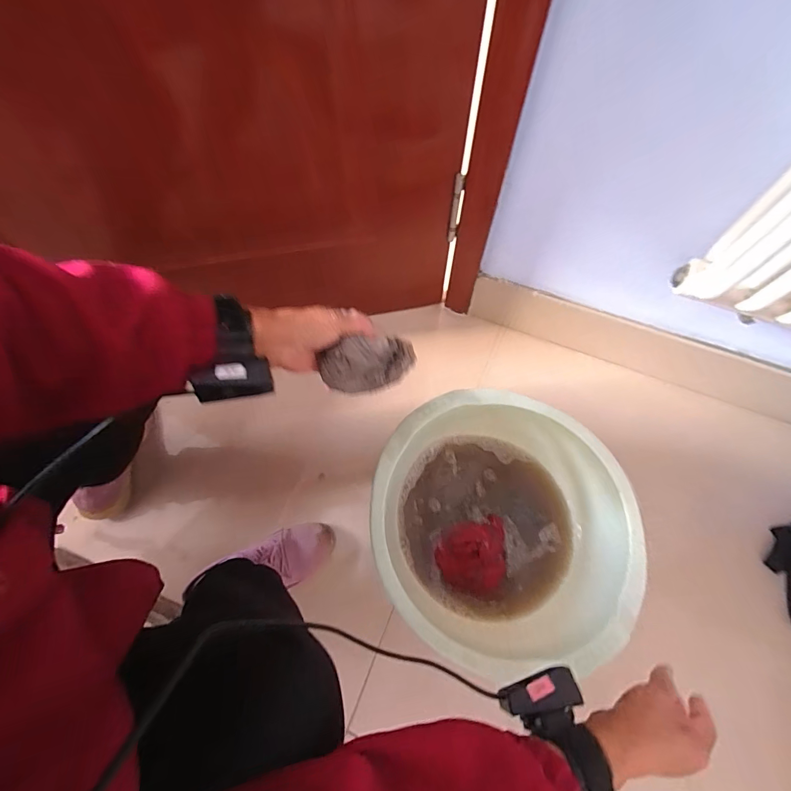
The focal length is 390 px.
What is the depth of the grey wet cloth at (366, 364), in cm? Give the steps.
Edges: (316, 362), (416, 362)
Actual size ≈ 10.8 cm
Size in pixels = 416 − 316 = 100 px
Depth = focal length × actual size ÷ size in pixels = 390 × 10.8 ÷ 100 = 42.1 cm
